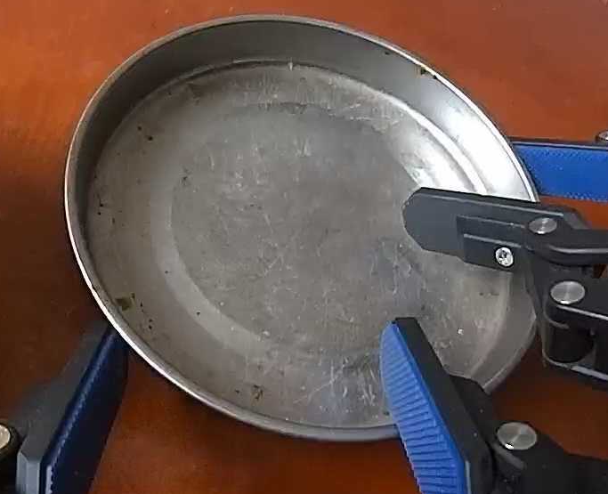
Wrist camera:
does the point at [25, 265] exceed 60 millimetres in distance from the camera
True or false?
True

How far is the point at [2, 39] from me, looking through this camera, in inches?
I'd estimate 6.7 inches.

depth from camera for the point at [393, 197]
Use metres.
0.176 metres.

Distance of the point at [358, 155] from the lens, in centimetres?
The point at [358, 155] sits about 17.8 centimetres away.

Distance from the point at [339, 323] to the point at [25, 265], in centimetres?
Looks like 9.1 centimetres.

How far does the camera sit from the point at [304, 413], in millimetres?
It's 132 millimetres away.

